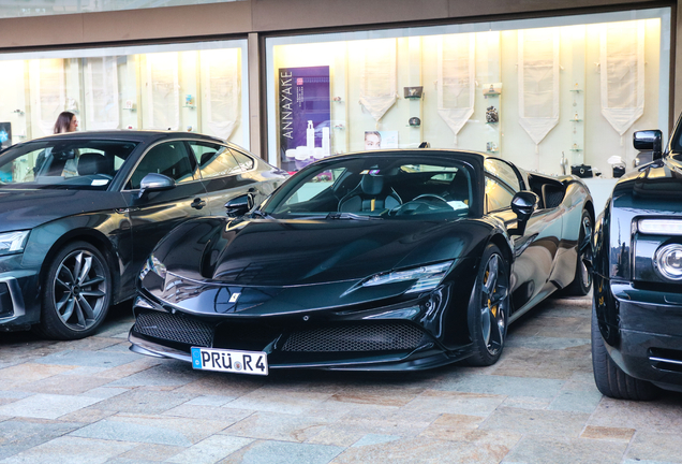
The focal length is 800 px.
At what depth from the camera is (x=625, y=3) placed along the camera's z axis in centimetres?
1034

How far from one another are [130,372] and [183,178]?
2.35m

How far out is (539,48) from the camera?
10906mm

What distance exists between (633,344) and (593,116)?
819cm

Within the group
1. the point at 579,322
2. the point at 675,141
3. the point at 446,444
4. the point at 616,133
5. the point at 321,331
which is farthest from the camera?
the point at 616,133

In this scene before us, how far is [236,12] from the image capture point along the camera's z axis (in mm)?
11891

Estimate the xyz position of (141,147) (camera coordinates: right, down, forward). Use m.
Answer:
(-1.56, -0.66, 6.27)

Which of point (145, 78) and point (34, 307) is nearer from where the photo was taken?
point (34, 307)

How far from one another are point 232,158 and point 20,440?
416 centimetres

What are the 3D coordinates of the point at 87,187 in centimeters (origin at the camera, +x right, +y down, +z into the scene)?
(-188, -33, 595)

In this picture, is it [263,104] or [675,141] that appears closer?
[675,141]

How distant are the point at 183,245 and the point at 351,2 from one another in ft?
25.1

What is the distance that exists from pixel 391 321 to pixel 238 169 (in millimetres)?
3704

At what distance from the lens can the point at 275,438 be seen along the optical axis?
3.38 metres

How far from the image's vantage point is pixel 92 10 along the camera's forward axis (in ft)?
40.0

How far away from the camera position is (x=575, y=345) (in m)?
5.02

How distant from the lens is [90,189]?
593 cm

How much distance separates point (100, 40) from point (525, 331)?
953 cm

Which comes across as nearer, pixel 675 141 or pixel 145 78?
pixel 675 141

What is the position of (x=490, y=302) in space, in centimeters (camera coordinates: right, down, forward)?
(84, 39, 448)

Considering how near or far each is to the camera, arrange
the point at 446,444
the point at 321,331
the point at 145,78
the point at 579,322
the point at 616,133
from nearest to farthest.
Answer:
the point at 446,444 < the point at 321,331 < the point at 579,322 < the point at 616,133 < the point at 145,78

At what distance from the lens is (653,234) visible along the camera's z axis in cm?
321

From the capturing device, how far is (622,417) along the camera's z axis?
3557 mm
